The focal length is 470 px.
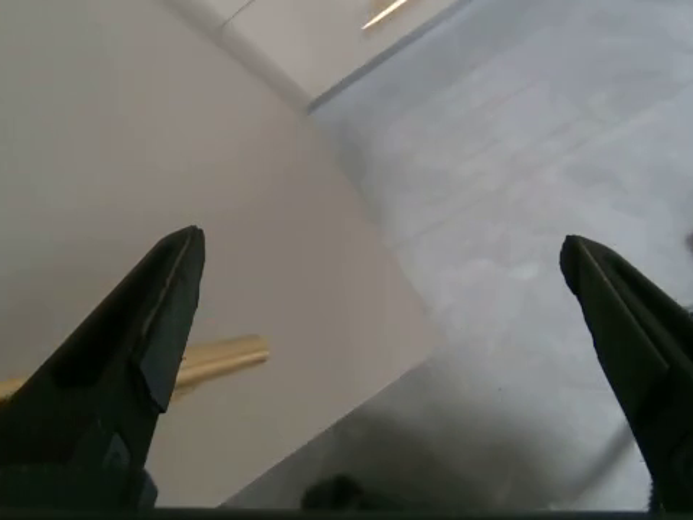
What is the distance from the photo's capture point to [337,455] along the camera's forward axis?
76.0 cm

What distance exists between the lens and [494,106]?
0.710 meters

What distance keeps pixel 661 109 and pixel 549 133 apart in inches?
5.59

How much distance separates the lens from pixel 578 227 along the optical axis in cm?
65.7

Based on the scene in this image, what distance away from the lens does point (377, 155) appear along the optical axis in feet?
2.545

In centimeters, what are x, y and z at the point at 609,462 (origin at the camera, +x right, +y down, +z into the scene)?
(34.7, 26.7, 61.3)

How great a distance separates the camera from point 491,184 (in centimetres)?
70.6

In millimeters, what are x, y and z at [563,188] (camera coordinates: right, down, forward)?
(309, -101, 667)

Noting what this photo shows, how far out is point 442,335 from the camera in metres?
0.714

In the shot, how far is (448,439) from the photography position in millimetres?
697

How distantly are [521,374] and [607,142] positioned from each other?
346 millimetres

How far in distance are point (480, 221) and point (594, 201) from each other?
0.157 meters

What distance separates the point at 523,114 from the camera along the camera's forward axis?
69.3 centimetres

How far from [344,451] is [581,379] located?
37.3 cm

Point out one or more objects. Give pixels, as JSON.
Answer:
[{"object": "door panel", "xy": [64, 145]}]
